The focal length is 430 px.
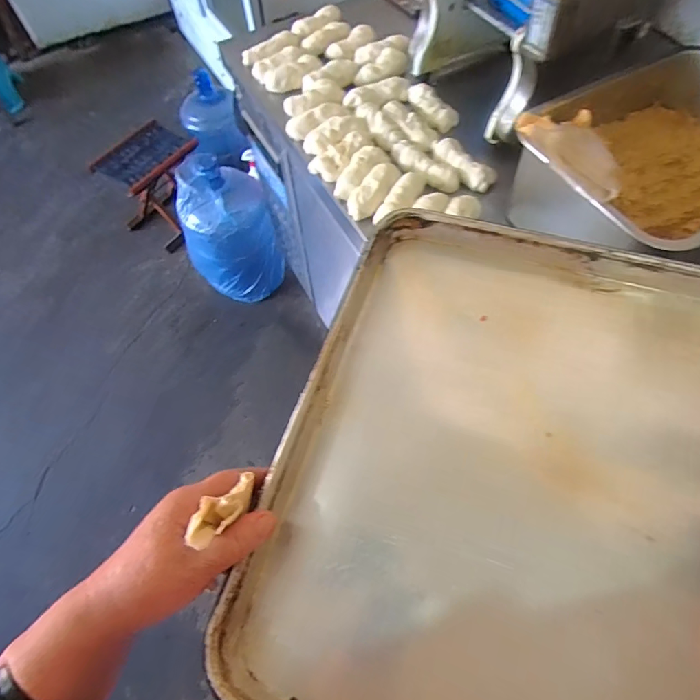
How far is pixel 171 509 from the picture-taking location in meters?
0.281

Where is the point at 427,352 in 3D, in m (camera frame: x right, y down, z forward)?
(0.067, 0.002, 0.376)

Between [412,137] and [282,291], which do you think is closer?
[412,137]

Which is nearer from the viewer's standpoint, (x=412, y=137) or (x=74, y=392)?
(x=412, y=137)

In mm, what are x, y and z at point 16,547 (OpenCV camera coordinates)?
(-955, 563, 1243)

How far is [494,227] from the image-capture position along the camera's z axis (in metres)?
0.406

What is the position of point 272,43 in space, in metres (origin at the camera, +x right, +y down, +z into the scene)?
(-0.158, -0.625, 0.887)

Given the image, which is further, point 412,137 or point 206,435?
point 206,435

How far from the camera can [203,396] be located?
57.50 inches

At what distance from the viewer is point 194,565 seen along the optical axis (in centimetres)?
26.0

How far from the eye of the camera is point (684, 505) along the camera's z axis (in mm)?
313

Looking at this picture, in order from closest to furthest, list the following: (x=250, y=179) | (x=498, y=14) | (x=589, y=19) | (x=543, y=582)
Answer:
(x=543, y=582) → (x=589, y=19) → (x=498, y=14) → (x=250, y=179)

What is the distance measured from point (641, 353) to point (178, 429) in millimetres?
1342

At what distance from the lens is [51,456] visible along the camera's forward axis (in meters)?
1.333

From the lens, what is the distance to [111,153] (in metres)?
1.510

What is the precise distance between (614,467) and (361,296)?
0.241 meters

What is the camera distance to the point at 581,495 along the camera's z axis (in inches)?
12.47

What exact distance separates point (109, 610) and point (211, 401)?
4.037ft

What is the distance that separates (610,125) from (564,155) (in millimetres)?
271

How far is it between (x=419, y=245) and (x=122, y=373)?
1.379 meters

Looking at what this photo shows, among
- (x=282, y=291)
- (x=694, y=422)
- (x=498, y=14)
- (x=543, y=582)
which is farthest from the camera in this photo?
(x=282, y=291)

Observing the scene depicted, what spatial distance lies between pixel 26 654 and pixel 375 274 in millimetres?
365

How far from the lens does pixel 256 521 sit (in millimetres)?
284
